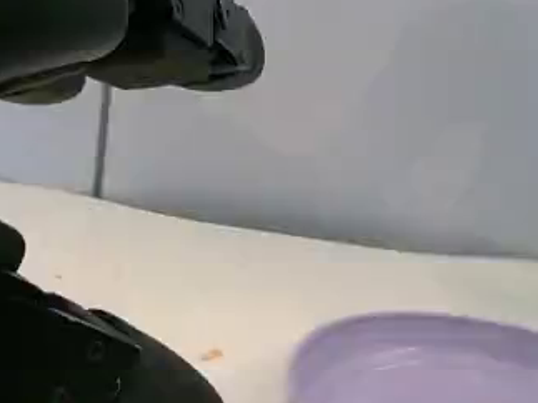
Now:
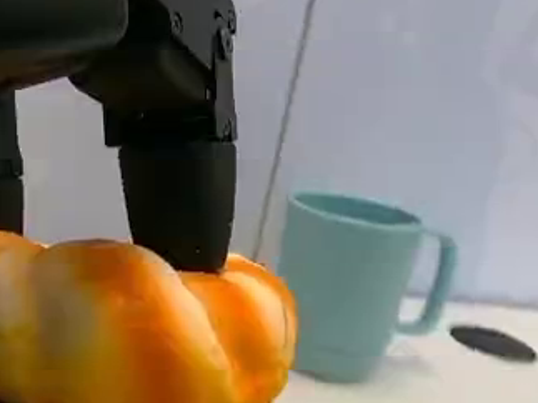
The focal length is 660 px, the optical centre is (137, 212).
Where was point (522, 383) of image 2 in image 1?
out of view
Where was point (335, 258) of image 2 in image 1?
out of view
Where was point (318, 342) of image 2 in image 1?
out of view
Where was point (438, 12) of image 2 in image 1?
out of view
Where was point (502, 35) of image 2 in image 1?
out of view
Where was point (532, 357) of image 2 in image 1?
out of view
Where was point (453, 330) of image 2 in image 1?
out of view
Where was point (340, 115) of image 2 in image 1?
out of view
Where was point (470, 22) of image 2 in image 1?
out of view
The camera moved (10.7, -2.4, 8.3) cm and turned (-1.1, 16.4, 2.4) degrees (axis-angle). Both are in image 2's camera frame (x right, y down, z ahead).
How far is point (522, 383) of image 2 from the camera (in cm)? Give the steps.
In image 1: out of view, so can't triangulate
Estimated depth ≈ 39.9 cm
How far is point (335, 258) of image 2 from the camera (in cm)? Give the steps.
In image 1: out of view, so can't triangulate
Estimated depth ≈ 35.5 cm
